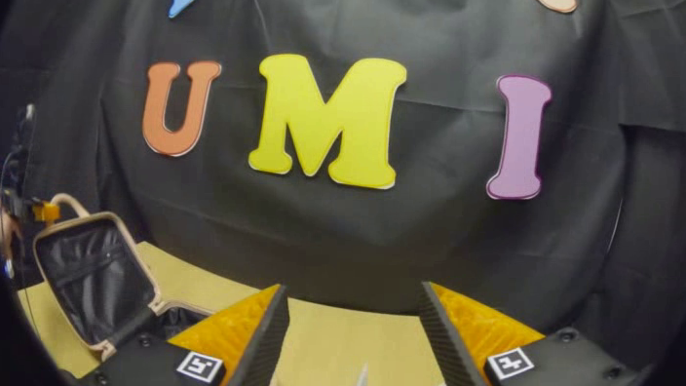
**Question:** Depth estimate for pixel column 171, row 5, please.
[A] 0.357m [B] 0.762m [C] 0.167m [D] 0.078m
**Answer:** B

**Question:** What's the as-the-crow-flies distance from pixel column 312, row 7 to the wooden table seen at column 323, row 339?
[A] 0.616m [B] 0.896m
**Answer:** B

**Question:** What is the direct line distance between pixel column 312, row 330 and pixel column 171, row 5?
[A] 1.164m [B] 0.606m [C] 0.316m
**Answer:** A

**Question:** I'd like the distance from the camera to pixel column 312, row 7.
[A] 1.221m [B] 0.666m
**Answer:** B

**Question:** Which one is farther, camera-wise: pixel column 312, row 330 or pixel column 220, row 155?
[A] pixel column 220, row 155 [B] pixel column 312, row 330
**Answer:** A

